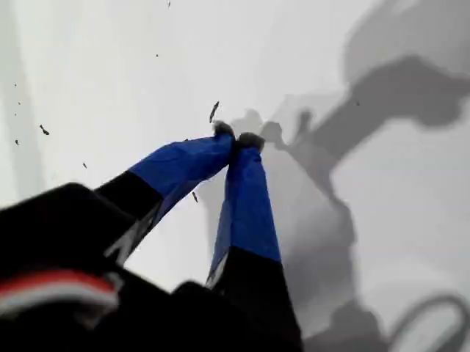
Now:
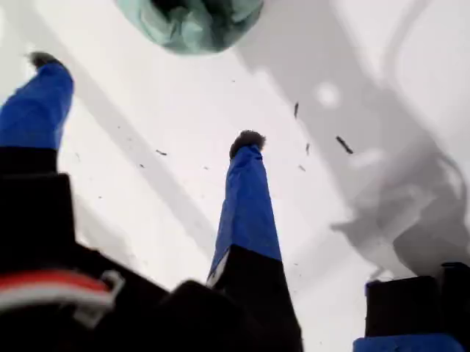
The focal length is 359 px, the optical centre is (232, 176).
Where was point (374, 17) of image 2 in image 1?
[280, 55]
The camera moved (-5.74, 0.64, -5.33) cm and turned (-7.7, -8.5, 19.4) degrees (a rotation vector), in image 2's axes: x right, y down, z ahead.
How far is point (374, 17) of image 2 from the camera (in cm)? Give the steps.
Match in image 1: (280, 55)
Lens distortion: small
Corrected for the turn = (280, 55) rotated by (7.7, 8.5, -19.4) degrees = (283, -24)
Shift in x = 283 - 374 = -91 px
Pixels from centre = 283 - 232 = 51 px
Depth = (focal length * move right - pixels from centre * move ahead) / shift = (359 * (-5.74) - 51 * (-5.33)) / (-91) = (-2060.66 - (-271.83)) / (-91) = -1788.83 / (-91) = 19.7 cm
